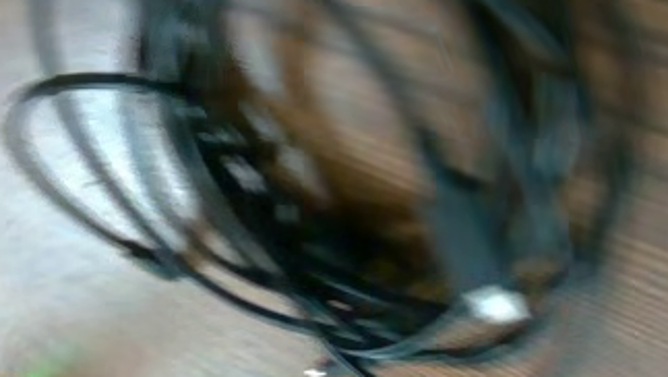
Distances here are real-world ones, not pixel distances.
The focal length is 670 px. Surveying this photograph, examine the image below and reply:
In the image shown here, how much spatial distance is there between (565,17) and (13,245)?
9.64 inches

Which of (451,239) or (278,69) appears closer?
(451,239)

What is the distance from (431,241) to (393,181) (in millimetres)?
18

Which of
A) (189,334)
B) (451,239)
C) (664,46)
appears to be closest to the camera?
(664,46)

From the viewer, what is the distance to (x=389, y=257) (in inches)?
7.00

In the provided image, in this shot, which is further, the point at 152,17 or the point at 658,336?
the point at 152,17

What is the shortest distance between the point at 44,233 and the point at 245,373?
103 mm

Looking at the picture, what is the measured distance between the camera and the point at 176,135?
183mm

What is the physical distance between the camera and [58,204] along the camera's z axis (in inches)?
9.85

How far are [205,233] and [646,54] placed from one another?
0.444ft

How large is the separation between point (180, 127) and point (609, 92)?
0.10 m

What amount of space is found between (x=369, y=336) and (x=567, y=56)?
0.281ft

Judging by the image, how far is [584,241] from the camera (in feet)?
0.48

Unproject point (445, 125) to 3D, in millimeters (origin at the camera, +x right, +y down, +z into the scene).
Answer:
(25, -14, 153)

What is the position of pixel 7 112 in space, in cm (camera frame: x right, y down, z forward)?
(-11.9, -2.7, 24.1)

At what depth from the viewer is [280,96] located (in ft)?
0.57

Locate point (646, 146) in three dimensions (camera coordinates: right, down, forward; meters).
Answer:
(0.060, -0.008, 0.133)

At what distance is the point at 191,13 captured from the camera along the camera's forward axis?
0.567ft

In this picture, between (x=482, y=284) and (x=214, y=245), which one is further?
(x=214, y=245)

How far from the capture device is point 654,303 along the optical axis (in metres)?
0.14

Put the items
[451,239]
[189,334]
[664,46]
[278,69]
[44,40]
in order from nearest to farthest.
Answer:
1. [664,46]
2. [451,239]
3. [278,69]
4. [44,40]
5. [189,334]

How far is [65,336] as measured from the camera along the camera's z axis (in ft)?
0.97

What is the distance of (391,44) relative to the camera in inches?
5.96
